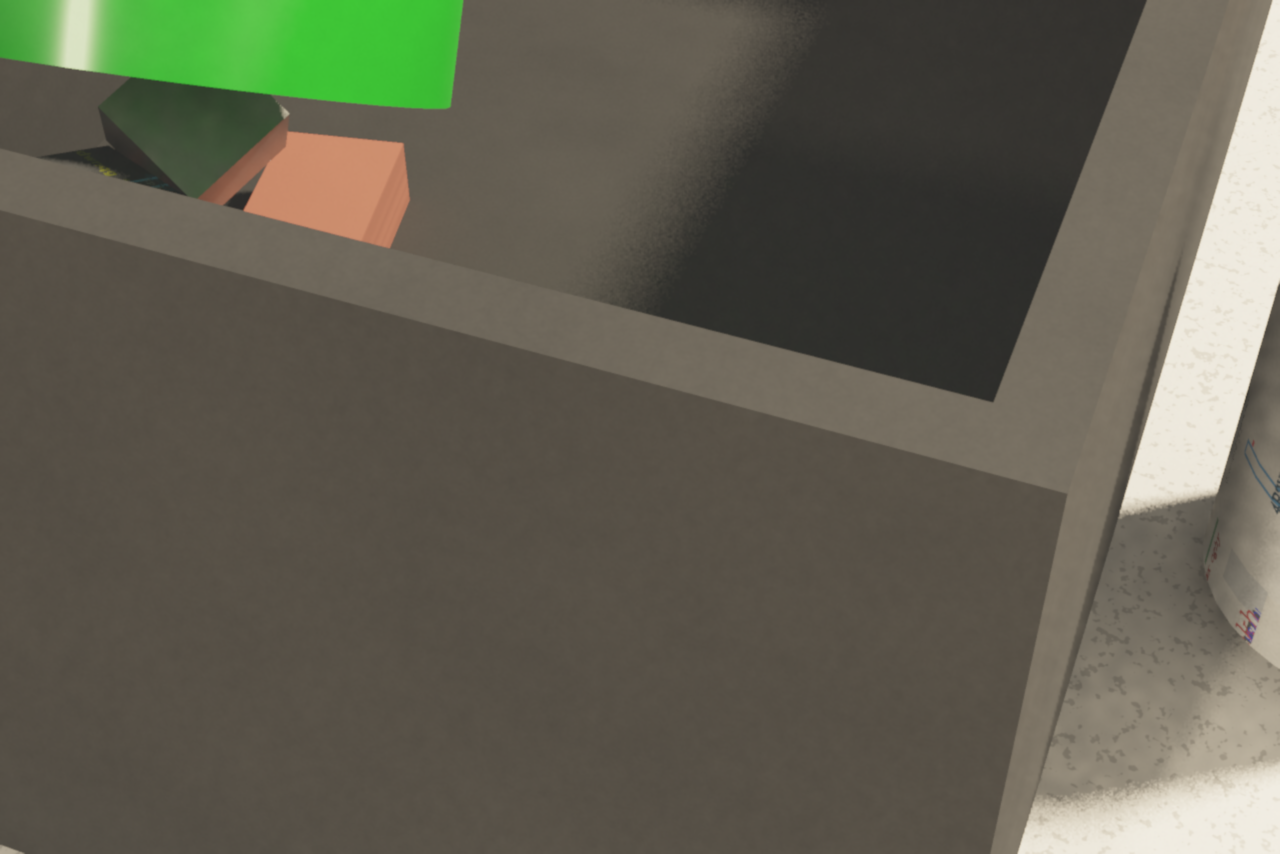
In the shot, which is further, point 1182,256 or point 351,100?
point 1182,256

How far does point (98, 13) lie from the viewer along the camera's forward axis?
1.117 feet

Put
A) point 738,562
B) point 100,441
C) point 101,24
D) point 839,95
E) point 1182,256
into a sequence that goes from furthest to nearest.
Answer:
1. point 839,95
2. point 1182,256
3. point 101,24
4. point 100,441
5. point 738,562

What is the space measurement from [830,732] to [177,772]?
13.0 cm

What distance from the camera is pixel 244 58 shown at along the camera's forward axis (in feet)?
1.14

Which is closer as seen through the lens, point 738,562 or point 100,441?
point 738,562

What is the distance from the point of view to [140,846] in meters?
0.36

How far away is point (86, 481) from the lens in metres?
0.28

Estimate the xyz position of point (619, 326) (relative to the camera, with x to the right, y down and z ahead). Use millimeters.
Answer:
(-2, -12, 233)

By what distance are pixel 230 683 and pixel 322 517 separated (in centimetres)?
5.2

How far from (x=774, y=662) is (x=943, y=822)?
3.4 cm

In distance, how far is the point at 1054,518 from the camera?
0.22 m

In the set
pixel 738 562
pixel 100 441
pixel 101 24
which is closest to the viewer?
pixel 738 562

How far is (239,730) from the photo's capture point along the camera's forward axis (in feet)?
1.04

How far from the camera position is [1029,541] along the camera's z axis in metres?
0.22

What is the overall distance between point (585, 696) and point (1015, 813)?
81 millimetres

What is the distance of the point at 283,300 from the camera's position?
241 millimetres

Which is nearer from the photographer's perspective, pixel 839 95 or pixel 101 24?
pixel 101 24

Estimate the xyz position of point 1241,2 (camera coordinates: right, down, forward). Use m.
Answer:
(0.102, -0.072, 0.333)

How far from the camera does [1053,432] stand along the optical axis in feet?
0.72

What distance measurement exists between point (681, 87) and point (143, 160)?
0.16 meters

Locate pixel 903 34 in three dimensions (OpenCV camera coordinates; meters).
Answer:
(0.077, -0.115, 0.574)

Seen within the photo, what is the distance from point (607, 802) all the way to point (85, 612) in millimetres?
89
